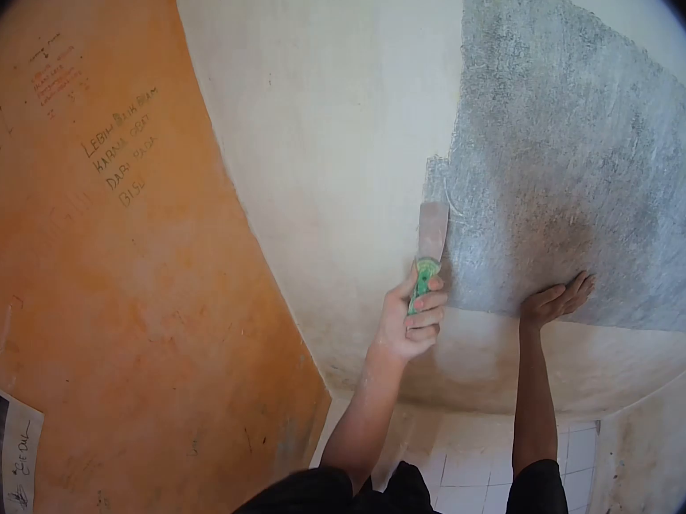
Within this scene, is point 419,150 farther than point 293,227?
No

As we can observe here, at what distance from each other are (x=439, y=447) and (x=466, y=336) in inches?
42.40

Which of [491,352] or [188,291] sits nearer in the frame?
[188,291]

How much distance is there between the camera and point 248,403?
546 millimetres

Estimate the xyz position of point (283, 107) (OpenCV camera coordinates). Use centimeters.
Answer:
(-7.4, -18.9, 30.3)

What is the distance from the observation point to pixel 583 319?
16.35 inches

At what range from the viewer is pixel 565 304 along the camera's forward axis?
1.240 ft

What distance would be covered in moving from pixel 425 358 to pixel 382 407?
47.5 centimetres

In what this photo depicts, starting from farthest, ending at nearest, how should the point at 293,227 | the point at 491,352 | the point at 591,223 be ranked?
1. the point at 491,352
2. the point at 293,227
3. the point at 591,223

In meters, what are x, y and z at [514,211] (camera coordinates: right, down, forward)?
(0.236, -0.065, 0.320)

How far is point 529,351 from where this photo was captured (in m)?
0.40

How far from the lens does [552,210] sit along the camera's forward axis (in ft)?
0.96

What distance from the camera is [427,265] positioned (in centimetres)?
34.6

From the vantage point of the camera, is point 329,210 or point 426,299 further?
point 329,210

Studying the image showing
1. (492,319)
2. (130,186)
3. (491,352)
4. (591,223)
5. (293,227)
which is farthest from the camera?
(491,352)

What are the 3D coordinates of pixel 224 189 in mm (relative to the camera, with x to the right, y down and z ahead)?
(-189, -110, 400)

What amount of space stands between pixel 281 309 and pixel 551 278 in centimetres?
60.2

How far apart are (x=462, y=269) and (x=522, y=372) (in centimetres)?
23.3

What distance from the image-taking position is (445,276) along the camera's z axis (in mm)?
451

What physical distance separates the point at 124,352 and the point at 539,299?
2.129 feet

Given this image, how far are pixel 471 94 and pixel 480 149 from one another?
0.07 m

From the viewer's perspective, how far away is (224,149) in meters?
0.37

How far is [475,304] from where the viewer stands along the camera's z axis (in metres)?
0.49
